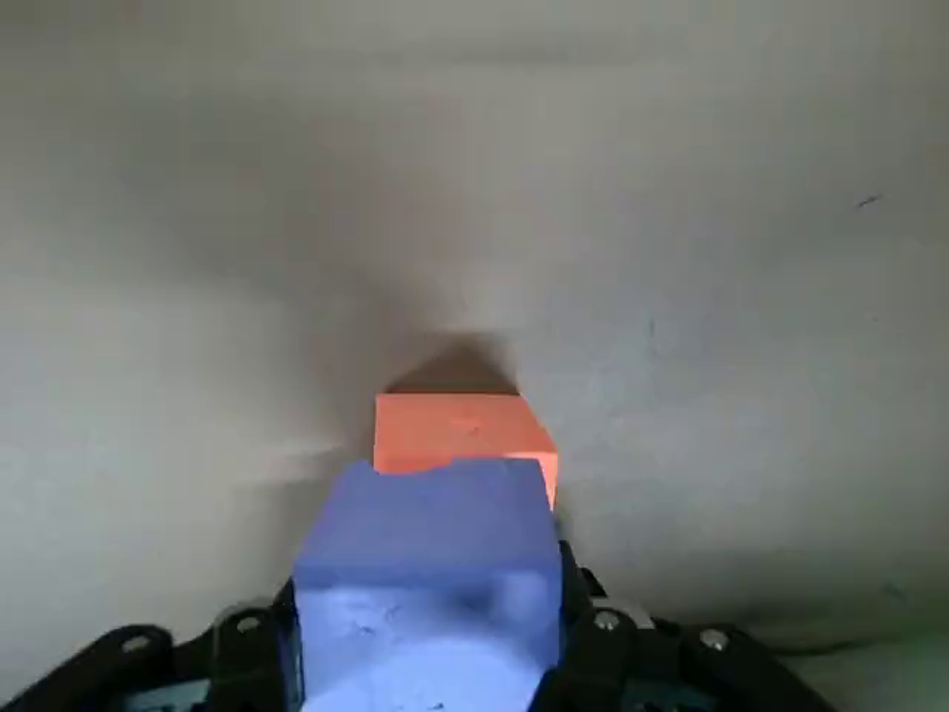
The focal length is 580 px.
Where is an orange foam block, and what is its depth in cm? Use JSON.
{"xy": [423, 429], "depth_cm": 19.3}
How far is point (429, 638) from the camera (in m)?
0.11
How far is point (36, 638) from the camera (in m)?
0.26
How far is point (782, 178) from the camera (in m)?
0.23
